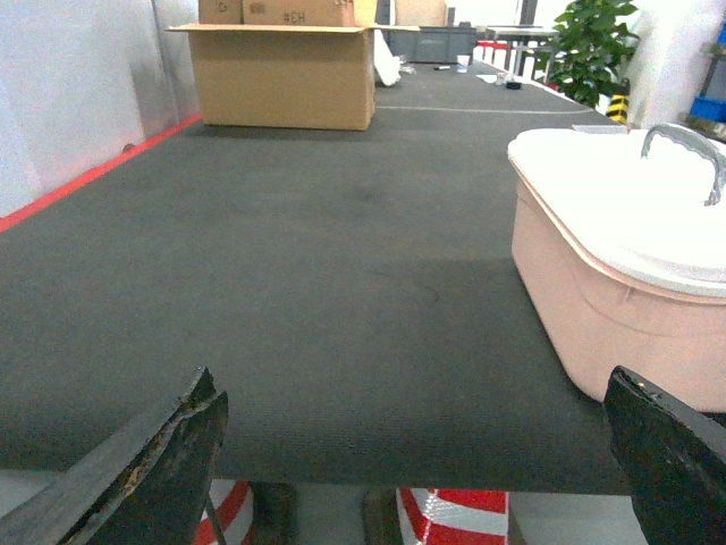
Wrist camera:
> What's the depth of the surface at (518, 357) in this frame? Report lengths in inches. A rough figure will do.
About 17 in
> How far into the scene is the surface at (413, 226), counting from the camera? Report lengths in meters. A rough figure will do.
About 0.70 m
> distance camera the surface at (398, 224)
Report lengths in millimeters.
About 705 mm
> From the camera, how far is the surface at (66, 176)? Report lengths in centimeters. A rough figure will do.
About 87 cm
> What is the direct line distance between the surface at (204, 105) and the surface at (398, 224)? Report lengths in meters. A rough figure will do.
About 0.83 m
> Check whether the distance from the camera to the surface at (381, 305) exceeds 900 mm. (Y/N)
N
